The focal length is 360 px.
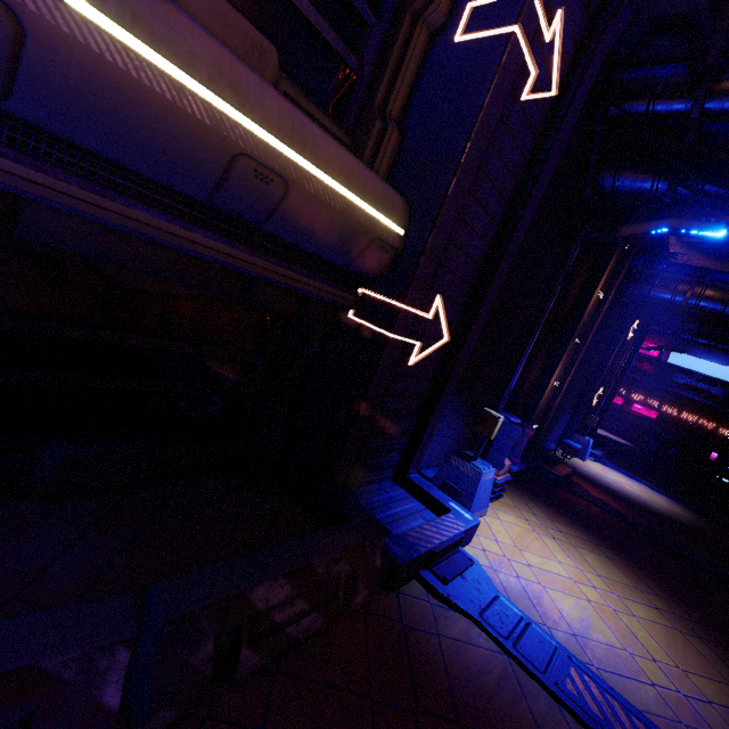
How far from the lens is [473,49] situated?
4.57 metres

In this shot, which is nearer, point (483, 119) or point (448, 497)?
point (483, 119)

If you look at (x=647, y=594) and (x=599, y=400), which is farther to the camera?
(x=599, y=400)

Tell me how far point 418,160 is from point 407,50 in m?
1.37

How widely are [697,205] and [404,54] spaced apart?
21.7 feet

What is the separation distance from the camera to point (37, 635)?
201 cm

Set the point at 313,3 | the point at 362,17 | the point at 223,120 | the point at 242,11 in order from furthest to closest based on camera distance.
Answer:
the point at 362,17
the point at 313,3
the point at 242,11
the point at 223,120

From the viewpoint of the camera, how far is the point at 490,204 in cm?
570

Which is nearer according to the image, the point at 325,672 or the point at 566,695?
the point at 325,672

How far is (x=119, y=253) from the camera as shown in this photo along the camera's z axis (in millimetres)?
3713

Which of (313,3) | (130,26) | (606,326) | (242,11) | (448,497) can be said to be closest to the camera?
(130,26)

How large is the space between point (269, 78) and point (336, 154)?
1.06 meters

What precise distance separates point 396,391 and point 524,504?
557 cm

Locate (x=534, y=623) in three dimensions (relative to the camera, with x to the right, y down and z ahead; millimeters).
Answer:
(2287, 3480, 4895)

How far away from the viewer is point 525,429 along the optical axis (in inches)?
340

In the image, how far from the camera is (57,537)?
356 centimetres

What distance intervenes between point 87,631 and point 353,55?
20.5 ft

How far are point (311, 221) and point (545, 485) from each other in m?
10.8

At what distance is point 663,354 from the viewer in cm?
3088

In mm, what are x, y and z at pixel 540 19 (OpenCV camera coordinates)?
(2156, -4221, 4465)

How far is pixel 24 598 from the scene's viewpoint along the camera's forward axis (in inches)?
116

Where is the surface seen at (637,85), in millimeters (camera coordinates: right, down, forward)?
(4903, -5005, 6551)

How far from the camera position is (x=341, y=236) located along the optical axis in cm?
424
